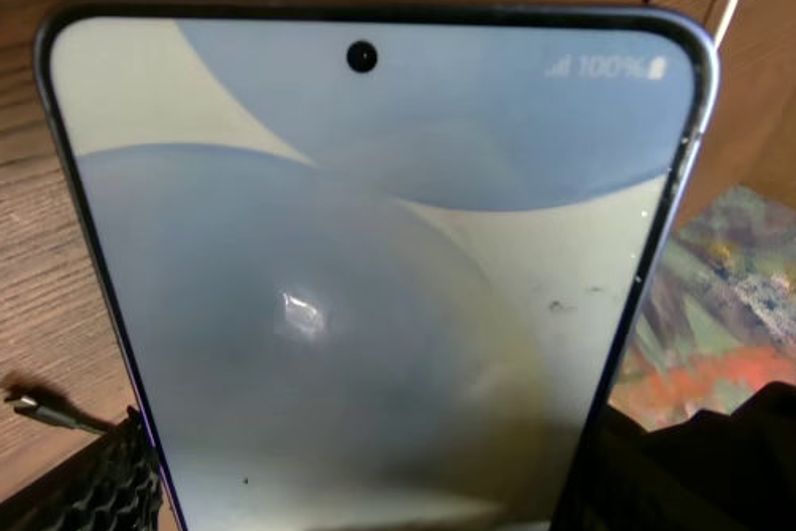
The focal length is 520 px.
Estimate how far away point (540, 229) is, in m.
0.068
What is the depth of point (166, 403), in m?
0.084
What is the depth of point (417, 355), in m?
0.079
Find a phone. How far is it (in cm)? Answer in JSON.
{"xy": [377, 175], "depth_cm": 6.5}
